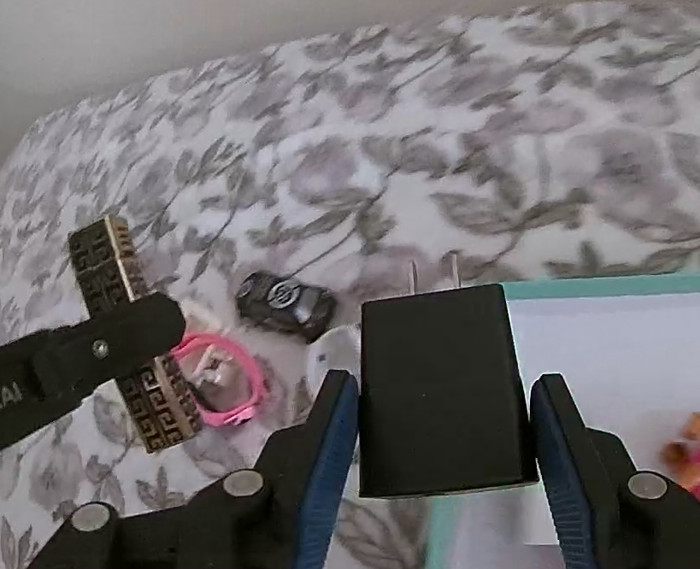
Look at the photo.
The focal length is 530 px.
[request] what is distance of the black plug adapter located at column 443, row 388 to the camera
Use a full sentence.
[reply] The estimated depth of the black plug adapter located at column 443, row 388 from the camera is 11.6cm.
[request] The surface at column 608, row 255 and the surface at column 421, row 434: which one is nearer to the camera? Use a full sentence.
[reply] When the surface at column 608, row 255 and the surface at column 421, row 434 are compared by distance to the camera, the closer is the surface at column 421, row 434.
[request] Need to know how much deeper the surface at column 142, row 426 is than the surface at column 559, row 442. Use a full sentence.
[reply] Subtracting the depth of the surface at column 559, row 442 from that of the surface at column 142, row 426 gives 7.5cm.
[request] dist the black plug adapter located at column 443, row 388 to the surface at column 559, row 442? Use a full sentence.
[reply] The surface at column 559, row 442 lies at a distance from the black plug adapter located at column 443, row 388 of about 3.3cm.
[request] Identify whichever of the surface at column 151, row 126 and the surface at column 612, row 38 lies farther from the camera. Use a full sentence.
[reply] Between the surface at column 151, row 126 and the surface at column 612, row 38, the greater distance from the camera belongs to the surface at column 151, row 126.
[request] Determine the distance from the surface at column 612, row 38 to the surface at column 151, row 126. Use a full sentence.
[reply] A string stretched from the surface at column 612, row 38 to the surface at column 151, row 126 would measure 48.6cm.
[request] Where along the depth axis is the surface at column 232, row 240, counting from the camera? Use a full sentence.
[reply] Seen from the camera, the surface at column 232, row 240 lies at a depth of 39.1cm.
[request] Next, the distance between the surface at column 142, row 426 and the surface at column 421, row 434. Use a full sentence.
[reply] The distance of the surface at column 142, row 426 from the surface at column 421, row 434 is about 10.1cm.
